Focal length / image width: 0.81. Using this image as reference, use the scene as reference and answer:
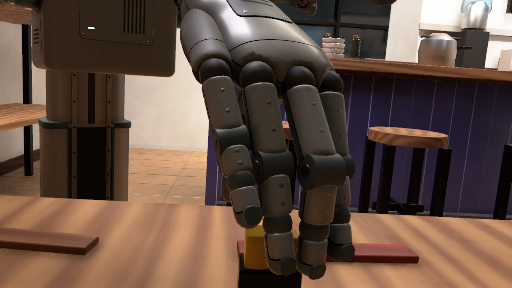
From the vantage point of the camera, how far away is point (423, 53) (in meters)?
2.964

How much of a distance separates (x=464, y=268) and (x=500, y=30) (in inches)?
140.93

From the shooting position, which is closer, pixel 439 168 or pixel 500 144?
pixel 439 168

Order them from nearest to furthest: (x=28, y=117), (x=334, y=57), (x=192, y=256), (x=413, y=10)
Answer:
(x=192, y=256) → (x=28, y=117) → (x=334, y=57) → (x=413, y=10)

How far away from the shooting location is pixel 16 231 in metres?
0.383

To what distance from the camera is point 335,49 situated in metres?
2.826

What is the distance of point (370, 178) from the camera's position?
7.069ft

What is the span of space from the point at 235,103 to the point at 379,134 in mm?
1838

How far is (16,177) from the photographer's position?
332.2 cm

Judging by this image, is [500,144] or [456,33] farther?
[456,33]

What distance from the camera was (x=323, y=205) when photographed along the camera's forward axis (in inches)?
7.14

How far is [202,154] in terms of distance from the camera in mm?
4822

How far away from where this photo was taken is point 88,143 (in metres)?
0.999

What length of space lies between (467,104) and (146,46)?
8.289 feet

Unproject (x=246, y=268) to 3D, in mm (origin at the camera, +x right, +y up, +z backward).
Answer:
(-5, -70, -235)

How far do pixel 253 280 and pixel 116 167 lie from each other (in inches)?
34.97

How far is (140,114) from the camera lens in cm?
487.5

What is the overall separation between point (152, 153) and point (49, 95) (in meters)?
3.793

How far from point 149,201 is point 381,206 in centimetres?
168.4

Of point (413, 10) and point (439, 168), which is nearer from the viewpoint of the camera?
point (439, 168)

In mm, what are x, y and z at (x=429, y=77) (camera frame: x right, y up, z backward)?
(1124, 431, -2695)

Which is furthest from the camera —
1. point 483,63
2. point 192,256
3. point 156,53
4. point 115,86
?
point 483,63

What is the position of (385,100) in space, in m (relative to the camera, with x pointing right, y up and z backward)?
(0.854, 0.287, -2.745)
